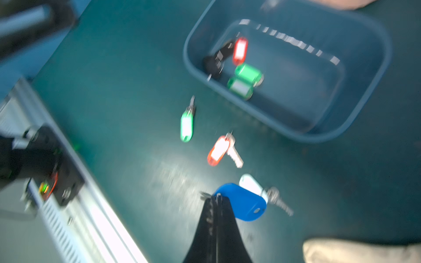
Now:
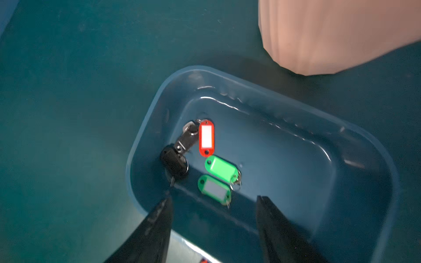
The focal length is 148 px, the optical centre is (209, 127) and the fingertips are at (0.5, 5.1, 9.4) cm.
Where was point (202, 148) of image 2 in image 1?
[235, 58]
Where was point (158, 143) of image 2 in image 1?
[203, 47]
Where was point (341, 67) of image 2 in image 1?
out of view
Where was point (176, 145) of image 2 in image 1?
[214, 56]
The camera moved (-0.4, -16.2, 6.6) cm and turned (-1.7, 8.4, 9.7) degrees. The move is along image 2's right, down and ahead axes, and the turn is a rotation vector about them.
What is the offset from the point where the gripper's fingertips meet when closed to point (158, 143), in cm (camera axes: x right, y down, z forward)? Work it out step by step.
Same point in image 1: (203, 47)
Lens distortion: small, but non-square pixels can throw off triangulation
Estimated depth ≈ 19.9 cm
Right of the camera ≈ -6.8 cm
Down from the camera ≈ 2.0 cm
From the fingertips = (right, down, depth) - fingertips = (-6.8, 2.0, 19.9) - (0.5, 5.1, 9.4) = (-7.3, -3.1, 10.5) cm
If I closed now, would that point be between the fingertips? no
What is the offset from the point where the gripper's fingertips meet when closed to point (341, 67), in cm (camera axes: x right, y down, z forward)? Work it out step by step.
Same point in image 1: out of view, so can't triangulate
Estimated depth ≈ 16.3 cm
Right of the camera ≈ 14.7 cm
Down from the camera ≈ -6.2 cm
From the fingertips = (right, down, depth) - fingertips = (14.7, -6.2, 16.3) - (0.5, 5.1, 9.4) = (14.2, -11.3, 6.9) cm
If I closed now, would that point be between the fingertips? no
